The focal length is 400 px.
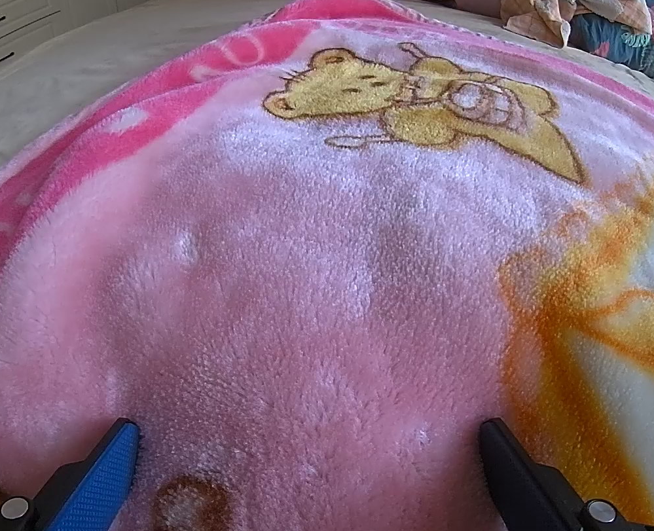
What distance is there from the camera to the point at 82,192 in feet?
0.453

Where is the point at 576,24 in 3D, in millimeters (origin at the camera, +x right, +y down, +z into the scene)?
(578, -579, 678)

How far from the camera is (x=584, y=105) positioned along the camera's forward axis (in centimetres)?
27.6

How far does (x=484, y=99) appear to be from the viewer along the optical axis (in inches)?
9.92

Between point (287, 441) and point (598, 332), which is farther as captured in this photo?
point (598, 332)

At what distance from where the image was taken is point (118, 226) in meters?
0.131

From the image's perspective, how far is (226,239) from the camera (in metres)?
0.133

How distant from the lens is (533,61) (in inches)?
13.06

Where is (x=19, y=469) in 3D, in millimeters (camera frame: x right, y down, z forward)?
(-84, 53, 75)

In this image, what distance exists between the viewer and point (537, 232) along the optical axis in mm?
146

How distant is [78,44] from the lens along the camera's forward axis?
1.862ft

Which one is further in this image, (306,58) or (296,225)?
(306,58)

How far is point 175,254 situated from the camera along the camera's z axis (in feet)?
0.414

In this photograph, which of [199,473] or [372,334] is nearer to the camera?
[199,473]

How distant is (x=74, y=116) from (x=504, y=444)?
29.6cm

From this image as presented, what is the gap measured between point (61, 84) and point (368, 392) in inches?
19.48

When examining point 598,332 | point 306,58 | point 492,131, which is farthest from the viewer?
point 306,58

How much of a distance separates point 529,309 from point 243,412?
0.299 feet

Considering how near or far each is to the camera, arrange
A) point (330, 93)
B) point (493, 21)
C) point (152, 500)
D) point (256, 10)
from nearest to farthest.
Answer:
point (152, 500) → point (330, 93) → point (256, 10) → point (493, 21)

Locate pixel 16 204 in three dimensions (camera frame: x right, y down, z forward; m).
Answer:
(-0.145, -0.034, 0.149)

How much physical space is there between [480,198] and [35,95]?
0.489 meters

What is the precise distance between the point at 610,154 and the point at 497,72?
0.430 ft

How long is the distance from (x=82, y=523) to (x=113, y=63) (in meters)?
0.514
